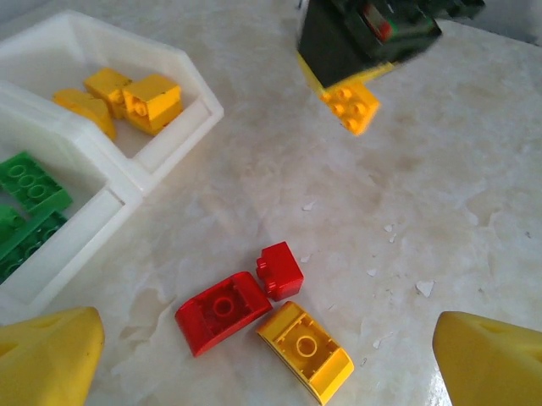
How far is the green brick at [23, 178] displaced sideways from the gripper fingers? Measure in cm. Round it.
left 20
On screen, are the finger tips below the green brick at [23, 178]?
yes
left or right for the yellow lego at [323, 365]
right
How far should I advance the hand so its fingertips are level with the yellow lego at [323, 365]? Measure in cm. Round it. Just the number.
7
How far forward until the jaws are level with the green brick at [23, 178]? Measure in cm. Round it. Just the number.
19
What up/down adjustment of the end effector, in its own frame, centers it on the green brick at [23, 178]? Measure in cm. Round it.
down 3
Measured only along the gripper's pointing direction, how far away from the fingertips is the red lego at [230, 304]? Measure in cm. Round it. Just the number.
11
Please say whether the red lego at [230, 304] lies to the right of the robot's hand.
no
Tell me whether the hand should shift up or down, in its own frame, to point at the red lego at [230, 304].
down
